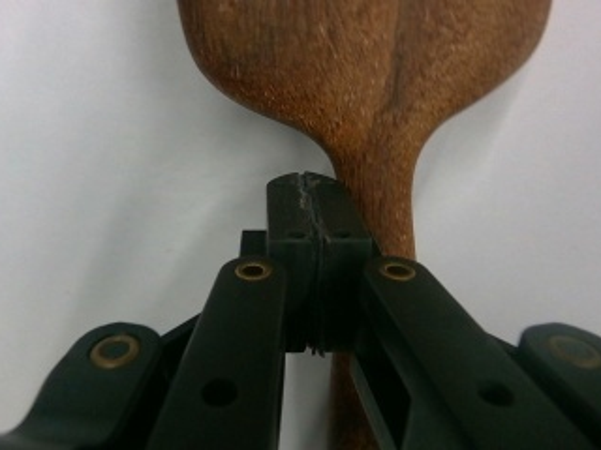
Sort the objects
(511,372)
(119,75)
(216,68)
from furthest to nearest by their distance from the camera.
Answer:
(119,75) > (216,68) > (511,372)

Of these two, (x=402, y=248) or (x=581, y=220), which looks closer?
(x=402, y=248)

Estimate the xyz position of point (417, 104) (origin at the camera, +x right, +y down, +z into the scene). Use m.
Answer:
(0.024, -0.025, 0.087)

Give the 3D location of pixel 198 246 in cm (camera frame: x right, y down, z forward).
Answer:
(-3.1, 0.7, 12.2)

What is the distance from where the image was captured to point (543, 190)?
13.0 cm

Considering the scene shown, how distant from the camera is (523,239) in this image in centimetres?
13.0

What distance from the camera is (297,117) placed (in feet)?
0.284

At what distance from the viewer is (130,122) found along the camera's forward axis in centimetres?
11.7

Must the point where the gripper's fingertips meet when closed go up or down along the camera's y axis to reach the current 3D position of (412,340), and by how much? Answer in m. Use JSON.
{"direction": "down", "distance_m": 0.021}

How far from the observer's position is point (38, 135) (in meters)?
0.115

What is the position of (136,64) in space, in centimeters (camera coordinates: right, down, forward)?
(-4.8, -4.7, 11.6)

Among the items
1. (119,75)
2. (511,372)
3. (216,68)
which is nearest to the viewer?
(511,372)

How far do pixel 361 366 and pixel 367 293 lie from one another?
0.057 feet

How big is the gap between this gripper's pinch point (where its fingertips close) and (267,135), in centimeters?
2.7

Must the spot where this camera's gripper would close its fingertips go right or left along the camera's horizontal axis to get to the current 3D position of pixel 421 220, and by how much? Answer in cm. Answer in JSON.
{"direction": "right", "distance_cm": 4.0}

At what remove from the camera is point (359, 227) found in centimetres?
8.3

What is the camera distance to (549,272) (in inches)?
5.20

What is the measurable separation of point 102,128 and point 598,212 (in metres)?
0.153

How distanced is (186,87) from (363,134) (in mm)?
59

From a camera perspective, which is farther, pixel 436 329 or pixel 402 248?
pixel 402 248

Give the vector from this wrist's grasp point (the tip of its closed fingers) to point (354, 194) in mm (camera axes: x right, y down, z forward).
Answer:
(15, -2, -14)

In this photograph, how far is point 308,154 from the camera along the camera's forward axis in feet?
0.394

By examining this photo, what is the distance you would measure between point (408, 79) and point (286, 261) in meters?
0.045

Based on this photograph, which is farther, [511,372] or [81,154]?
[81,154]

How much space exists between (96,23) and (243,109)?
0.049 metres

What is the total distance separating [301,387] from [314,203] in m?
0.064

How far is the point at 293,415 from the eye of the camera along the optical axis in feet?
0.420
